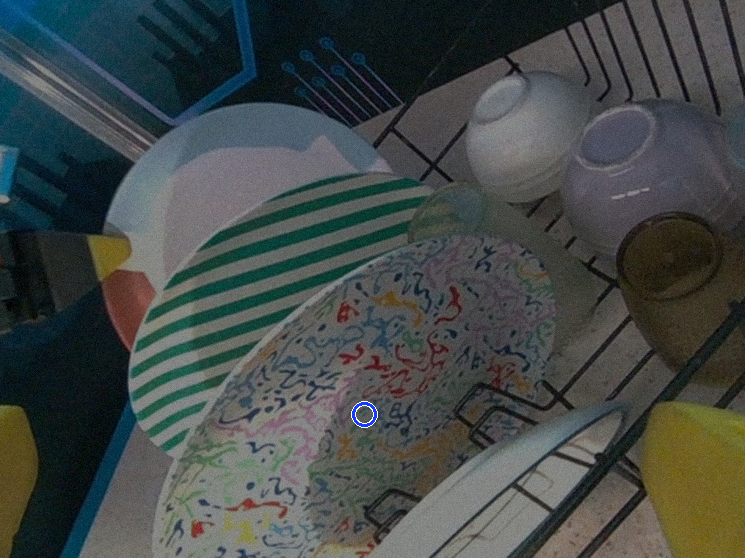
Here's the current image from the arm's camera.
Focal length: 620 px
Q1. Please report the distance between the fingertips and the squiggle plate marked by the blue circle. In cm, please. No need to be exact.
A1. 22 cm

